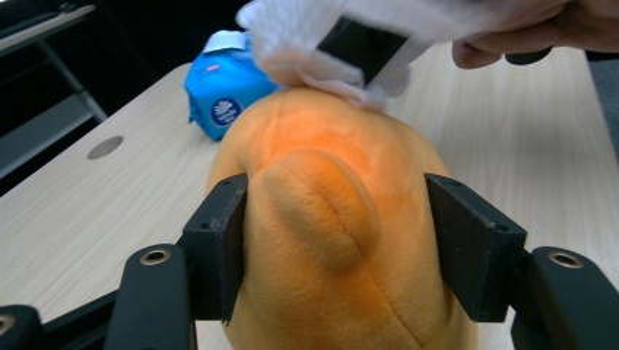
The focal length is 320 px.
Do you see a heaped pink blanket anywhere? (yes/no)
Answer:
no
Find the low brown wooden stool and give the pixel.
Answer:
not in frame
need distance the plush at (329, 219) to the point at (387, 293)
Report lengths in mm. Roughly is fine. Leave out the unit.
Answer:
23
